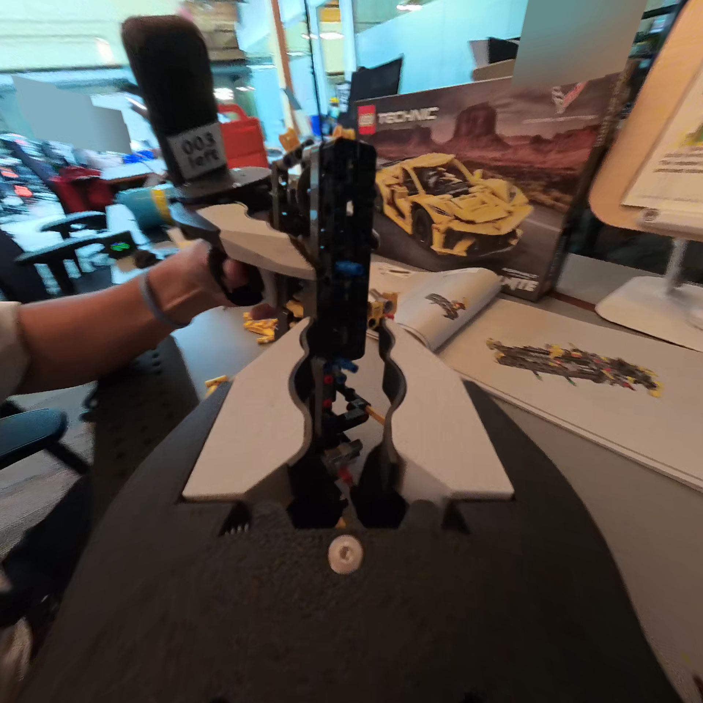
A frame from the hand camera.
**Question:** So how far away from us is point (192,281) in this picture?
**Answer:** Somewhere near 27.1 centimeters.

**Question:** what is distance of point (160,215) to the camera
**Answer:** Roughly 99.9 centimeters.

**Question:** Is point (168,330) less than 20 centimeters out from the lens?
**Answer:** no

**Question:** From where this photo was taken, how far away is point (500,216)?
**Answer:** 42.1 centimeters, roughly.

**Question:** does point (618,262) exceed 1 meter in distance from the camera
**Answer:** yes

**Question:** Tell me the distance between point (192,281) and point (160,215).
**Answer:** I'd say 96.8 centimeters.

